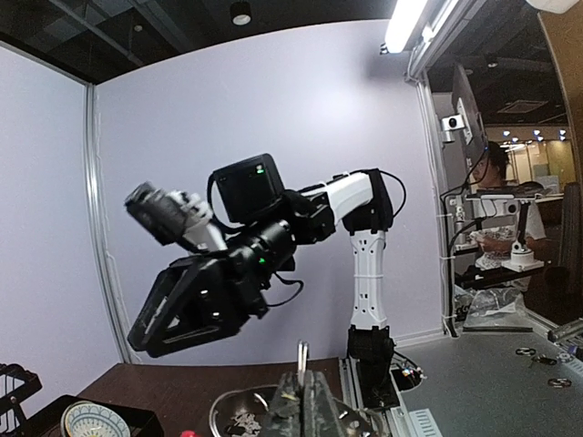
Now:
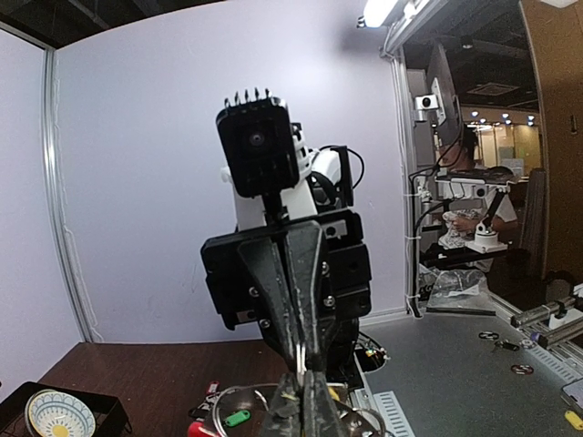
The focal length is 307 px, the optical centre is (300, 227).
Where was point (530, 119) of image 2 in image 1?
[562, 134]
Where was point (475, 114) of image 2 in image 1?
[506, 133]
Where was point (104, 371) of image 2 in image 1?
[141, 390]
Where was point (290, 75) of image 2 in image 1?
[320, 104]
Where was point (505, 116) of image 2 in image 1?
[536, 132]
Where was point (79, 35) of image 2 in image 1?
[115, 73]
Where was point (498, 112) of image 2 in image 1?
[529, 129]
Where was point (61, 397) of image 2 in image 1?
[98, 409]
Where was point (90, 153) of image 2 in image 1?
[132, 182]
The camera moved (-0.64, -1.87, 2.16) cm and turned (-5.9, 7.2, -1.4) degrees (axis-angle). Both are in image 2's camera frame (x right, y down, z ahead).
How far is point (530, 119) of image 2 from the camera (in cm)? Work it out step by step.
In image 1: (562, 134)
Lens distortion: too large to triangulate
Depth by eye ≈ 373.8 cm
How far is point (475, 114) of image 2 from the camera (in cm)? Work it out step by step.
In image 1: (506, 133)
Lens distortion: too large to triangulate
Depth by eye ≈ 380.9 cm
